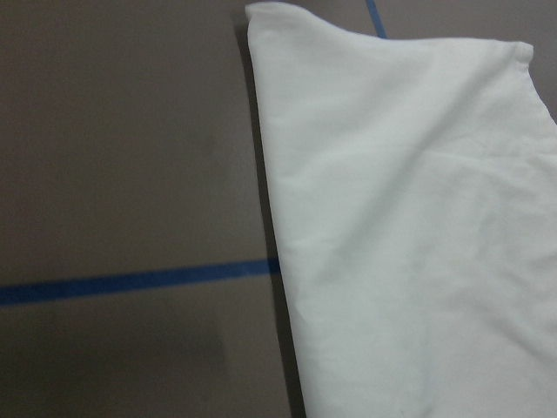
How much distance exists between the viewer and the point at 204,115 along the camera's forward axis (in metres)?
0.270

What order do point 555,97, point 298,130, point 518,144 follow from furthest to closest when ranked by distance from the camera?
1. point 555,97
2. point 518,144
3. point 298,130

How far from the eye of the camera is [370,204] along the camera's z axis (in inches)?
10.66

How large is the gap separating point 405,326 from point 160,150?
18.7 centimetres

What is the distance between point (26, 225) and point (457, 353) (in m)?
0.265

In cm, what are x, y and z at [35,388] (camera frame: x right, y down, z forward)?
(-11.2, 8.1, 18.5)

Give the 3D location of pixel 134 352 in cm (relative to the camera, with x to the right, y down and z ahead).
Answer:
(-7.3, 7.1, 20.4)

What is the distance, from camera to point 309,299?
0.762 ft

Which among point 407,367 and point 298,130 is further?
point 298,130

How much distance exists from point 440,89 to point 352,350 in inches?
9.24

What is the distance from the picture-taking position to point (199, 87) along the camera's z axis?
0.278m

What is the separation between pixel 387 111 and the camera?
1.020ft

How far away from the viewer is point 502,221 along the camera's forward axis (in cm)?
32.2

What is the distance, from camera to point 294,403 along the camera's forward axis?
221 mm

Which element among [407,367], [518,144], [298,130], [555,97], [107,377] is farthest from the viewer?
[555,97]

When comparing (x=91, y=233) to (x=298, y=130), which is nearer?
(x=91, y=233)

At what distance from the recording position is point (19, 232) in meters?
0.207

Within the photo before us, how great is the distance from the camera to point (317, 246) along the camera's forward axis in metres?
0.245

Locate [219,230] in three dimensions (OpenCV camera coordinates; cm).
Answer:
(-3.6, 1.1, 24.4)

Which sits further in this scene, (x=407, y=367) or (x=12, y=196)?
(x=407, y=367)

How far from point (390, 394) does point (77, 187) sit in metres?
0.209

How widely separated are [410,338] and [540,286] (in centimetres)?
13.9

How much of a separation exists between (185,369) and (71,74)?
0.619 ft
